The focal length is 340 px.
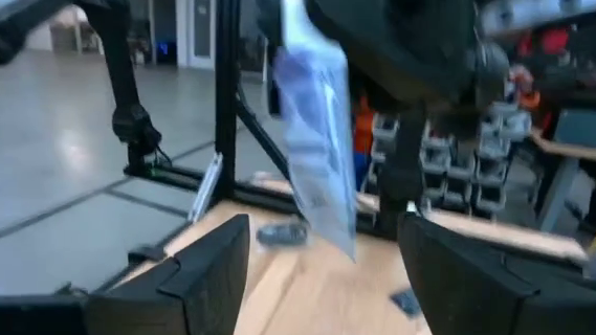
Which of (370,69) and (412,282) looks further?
(370,69)

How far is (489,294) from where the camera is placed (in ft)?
0.212

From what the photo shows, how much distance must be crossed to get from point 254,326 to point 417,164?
387mm

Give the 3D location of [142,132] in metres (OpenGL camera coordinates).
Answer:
(-0.358, 0.081, -0.771)

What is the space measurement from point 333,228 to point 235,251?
5.6 centimetres

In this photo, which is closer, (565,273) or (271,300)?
(271,300)

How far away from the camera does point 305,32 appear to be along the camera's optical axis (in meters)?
0.121

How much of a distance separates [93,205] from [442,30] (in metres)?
2.503

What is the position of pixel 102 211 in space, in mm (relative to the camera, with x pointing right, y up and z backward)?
(-1259, -286, -2130)

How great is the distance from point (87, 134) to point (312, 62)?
3993mm

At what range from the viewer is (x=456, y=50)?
14.0 cm

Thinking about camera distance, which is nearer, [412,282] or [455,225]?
[412,282]

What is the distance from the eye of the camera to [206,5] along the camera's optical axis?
5.013 meters

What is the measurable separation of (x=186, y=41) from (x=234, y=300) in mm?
5750

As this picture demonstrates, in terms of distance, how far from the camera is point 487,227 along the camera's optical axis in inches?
28.83

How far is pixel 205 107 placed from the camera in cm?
447.3

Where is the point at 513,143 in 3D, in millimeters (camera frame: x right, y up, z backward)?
(1287, 140, -2030)

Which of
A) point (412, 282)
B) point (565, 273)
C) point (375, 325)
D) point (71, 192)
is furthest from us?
point (71, 192)

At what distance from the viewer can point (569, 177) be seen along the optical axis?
215.5cm

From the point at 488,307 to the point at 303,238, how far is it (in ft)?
1.905

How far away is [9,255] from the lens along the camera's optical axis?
1654 mm

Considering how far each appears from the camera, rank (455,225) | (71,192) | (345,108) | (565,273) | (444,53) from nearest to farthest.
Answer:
(345,108), (444,53), (565,273), (455,225), (71,192)

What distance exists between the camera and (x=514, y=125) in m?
1.944
